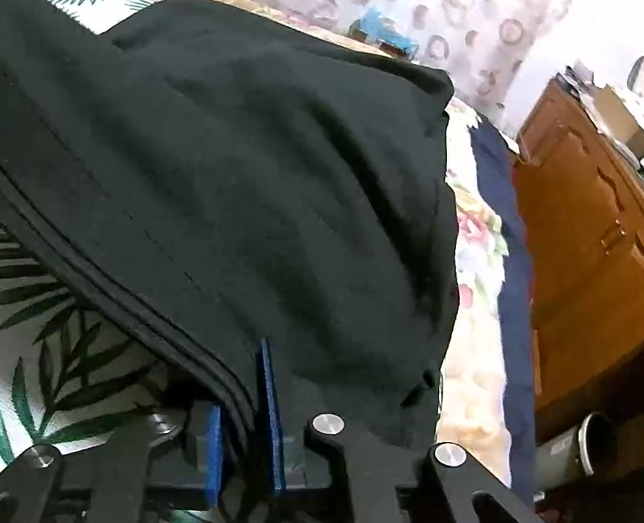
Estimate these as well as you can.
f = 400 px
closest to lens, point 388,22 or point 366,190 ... Point 366,190.
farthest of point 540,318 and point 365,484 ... Point 540,318.
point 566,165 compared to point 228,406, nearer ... Point 228,406.
